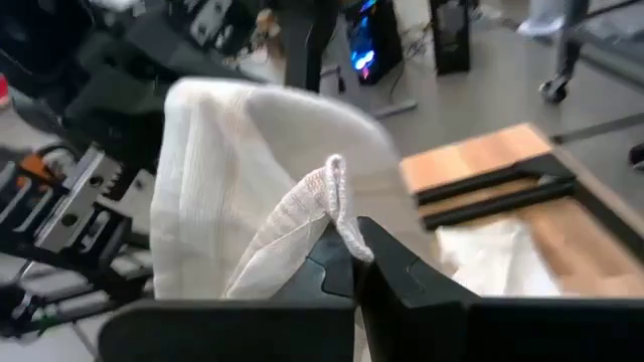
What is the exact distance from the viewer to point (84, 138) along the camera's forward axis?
16.4cm

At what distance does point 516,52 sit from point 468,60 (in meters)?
0.353

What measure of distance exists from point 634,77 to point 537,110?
1.495ft

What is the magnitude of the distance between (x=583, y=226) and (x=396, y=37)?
243.9 centimetres

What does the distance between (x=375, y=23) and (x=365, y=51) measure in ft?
0.678

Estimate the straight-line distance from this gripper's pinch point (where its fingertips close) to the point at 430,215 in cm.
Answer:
42.4

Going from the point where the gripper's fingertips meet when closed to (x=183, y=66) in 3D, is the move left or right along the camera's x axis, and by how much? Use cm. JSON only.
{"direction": "left", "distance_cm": 7.5}

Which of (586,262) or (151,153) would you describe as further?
(586,262)

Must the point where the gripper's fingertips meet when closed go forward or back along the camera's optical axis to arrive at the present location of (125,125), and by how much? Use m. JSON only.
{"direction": "forward", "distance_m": 0.045}

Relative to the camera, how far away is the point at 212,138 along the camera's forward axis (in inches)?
5.14

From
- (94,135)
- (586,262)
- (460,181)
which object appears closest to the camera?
(94,135)

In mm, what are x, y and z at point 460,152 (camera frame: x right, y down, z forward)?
(259, -51, 598)

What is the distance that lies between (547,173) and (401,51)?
7.902ft

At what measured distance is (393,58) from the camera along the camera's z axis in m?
2.594

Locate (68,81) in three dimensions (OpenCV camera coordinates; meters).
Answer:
(-0.127, -0.049, 0.160)

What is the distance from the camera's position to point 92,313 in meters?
0.542

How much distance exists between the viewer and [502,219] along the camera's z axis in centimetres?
46.4

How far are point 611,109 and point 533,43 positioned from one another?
3.024 ft

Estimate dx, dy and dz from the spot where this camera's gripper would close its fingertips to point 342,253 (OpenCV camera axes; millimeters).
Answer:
(-6, -1, -34)

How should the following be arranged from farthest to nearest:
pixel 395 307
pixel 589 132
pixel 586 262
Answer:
pixel 589 132
pixel 586 262
pixel 395 307

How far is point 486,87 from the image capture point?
6.593 ft

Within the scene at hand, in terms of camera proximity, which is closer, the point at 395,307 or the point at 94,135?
the point at 395,307

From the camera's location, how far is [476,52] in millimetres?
2384

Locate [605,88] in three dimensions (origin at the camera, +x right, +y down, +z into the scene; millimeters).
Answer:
(1490, -475, 1670)

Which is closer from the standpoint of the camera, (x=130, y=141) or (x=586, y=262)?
(x=130, y=141)

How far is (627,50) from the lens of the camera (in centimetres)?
115.5

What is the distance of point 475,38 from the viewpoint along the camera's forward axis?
101.12 inches
